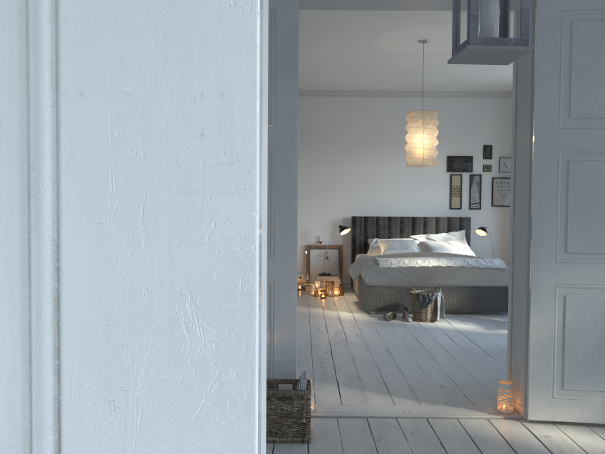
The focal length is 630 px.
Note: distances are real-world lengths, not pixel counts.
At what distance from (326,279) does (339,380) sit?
4370 millimetres

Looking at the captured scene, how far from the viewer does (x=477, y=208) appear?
905 centimetres

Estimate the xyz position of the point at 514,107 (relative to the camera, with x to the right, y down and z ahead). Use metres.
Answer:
(1.25, -0.71, 3.73)

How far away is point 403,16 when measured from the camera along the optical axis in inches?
215

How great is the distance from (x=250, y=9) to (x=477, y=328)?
612cm

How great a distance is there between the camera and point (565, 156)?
339 cm

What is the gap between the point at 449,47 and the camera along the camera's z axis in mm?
6492

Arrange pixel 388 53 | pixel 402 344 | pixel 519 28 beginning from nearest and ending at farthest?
pixel 519 28
pixel 402 344
pixel 388 53

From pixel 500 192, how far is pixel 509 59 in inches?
280

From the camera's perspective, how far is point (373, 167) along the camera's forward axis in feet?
29.7

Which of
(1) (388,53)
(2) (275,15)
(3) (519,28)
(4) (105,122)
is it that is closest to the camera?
(4) (105,122)

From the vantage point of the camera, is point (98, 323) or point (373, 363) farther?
point (373, 363)

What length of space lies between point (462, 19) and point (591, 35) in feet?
4.91

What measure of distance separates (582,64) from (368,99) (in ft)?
19.0

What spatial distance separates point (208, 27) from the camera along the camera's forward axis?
0.38 meters

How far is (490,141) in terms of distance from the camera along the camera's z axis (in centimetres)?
905

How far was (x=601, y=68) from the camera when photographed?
11.0ft

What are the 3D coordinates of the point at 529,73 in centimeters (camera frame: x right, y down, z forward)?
(125, -84, 349)

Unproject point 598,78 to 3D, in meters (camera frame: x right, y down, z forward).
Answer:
(1.56, -0.79, 3.34)

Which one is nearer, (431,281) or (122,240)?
(122,240)

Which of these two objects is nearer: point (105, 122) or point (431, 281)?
point (105, 122)

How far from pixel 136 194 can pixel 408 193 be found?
29.0 ft

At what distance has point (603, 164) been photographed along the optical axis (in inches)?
132
